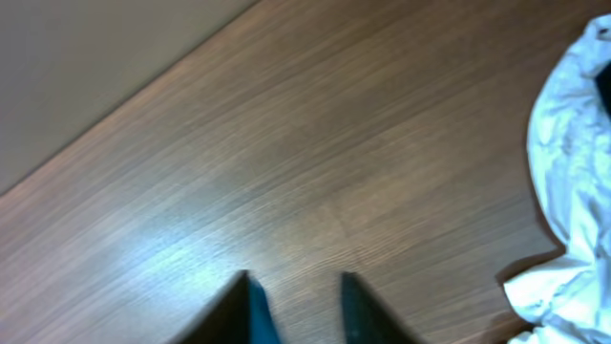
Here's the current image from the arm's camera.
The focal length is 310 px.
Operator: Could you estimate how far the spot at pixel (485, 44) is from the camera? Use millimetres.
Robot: It's about 364 millimetres away.
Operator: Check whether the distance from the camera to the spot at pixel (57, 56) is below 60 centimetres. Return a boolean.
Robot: true
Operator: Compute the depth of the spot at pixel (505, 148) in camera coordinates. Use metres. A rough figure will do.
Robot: 0.36 metres, roughly.
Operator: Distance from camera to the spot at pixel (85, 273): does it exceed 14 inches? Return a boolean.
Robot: true
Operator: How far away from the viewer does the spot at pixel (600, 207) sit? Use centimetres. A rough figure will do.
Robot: It's roughly 33 centimetres from the lens.
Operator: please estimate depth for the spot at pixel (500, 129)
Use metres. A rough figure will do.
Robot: It's 0.36 metres away.
